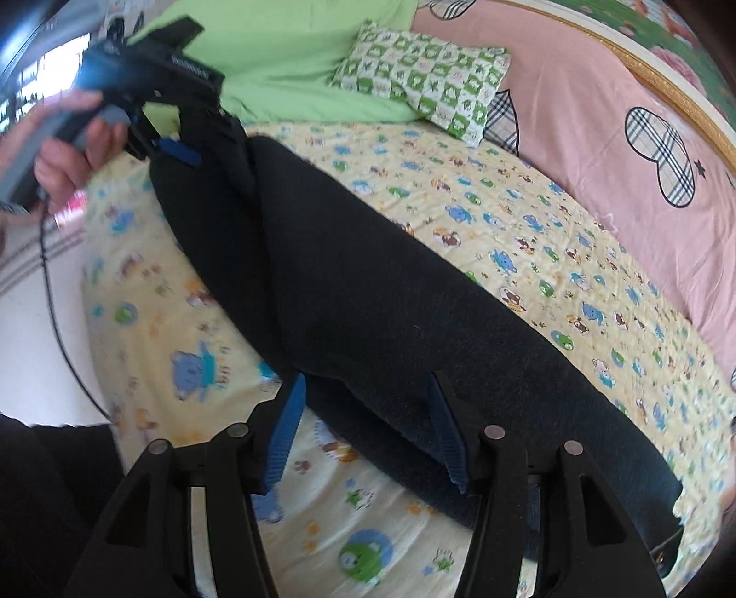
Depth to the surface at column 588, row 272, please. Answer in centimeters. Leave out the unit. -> 31
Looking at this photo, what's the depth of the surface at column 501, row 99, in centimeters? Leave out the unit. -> 43
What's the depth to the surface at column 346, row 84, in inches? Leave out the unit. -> 19
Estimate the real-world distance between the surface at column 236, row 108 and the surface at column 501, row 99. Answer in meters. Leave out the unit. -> 0.53
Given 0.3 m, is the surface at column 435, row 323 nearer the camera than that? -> yes
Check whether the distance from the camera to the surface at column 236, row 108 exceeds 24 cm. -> yes
